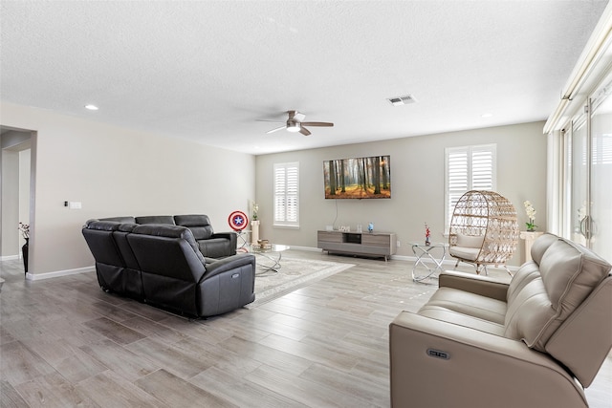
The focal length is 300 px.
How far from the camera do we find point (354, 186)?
7070 mm

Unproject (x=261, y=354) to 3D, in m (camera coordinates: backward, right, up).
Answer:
(-2.43, -0.36, -1.20)

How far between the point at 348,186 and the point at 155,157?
14.0ft

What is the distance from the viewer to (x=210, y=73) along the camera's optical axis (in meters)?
3.41

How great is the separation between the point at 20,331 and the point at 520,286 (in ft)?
14.0

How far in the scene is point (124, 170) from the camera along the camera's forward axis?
585cm

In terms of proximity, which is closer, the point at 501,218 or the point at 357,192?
the point at 501,218

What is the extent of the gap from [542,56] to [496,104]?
1477 millimetres

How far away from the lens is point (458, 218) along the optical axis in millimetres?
5793

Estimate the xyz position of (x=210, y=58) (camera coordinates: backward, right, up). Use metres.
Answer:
(-3.07, -0.96, 1.47)

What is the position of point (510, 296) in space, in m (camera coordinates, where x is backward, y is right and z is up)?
(-2.22, 1.50, -0.68)

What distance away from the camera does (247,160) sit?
28.5 feet

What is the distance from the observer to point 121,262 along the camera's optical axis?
147 inches

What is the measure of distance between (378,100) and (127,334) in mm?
4038

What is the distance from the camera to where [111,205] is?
5645mm

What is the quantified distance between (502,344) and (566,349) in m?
0.22

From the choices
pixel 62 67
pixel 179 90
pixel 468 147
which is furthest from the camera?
pixel 468 147

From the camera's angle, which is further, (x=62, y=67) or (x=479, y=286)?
(x=62, y=67)

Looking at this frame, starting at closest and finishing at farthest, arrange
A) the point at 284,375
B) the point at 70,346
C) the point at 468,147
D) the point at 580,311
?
the point at 580,311, the point at 284,375, the point at 70,346, the point at 468,147

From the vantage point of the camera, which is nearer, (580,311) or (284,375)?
(580,311)

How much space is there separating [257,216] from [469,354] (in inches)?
307

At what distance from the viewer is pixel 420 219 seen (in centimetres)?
641

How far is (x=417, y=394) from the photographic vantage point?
1.45 m
